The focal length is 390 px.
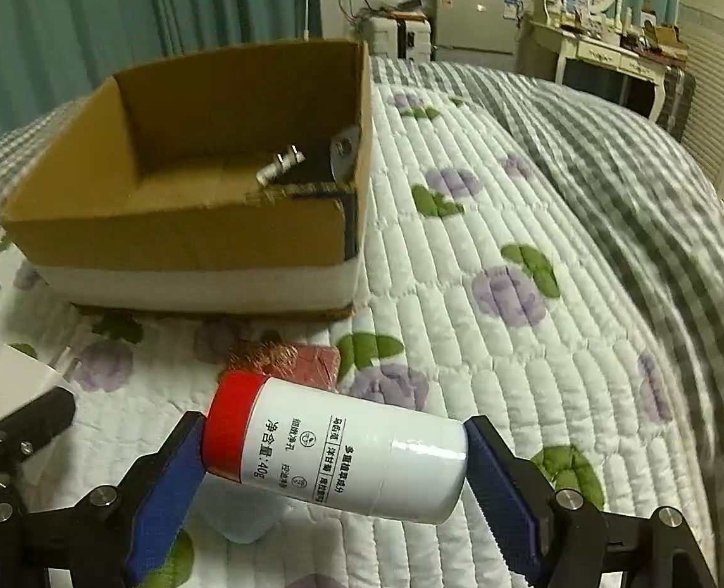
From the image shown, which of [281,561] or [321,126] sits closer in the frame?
[281,561]

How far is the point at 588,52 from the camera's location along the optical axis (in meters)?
1.402

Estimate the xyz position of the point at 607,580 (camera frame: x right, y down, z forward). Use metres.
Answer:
(0.121, 0.134, 0.121)

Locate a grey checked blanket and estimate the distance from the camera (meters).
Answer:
(654,192), 0.247 meters

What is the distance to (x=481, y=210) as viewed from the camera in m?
0.282

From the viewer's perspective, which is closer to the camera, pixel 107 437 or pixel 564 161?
pixel 107 437

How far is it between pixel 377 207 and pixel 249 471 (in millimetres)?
234

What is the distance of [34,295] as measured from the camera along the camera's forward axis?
0.773 feet

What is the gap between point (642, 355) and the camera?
0.602 feet

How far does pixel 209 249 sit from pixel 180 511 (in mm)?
130

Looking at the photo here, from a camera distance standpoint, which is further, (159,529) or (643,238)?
(643,238)

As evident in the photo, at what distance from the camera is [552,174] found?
0.306 metres

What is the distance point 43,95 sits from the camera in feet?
2.963

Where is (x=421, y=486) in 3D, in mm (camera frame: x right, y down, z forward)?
(17, 52, 97)

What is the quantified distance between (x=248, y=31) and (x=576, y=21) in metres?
1.782

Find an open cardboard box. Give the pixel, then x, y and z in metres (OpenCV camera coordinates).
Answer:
(186,237), at (-0.083, -0.028, 0.171)

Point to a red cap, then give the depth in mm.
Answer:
[231,426], 98 mm

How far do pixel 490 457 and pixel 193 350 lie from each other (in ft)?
0.662

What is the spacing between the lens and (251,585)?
142mm

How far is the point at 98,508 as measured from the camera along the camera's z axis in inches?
2.25
